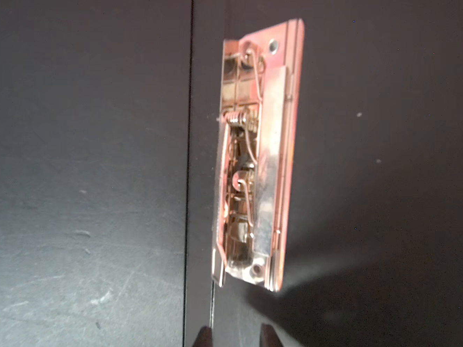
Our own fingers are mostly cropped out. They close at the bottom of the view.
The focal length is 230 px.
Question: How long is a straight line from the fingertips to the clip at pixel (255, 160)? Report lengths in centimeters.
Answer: That's about 7 cm.

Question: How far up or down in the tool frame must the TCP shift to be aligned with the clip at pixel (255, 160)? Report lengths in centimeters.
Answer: It's 6 cm up in the gripper's frame.

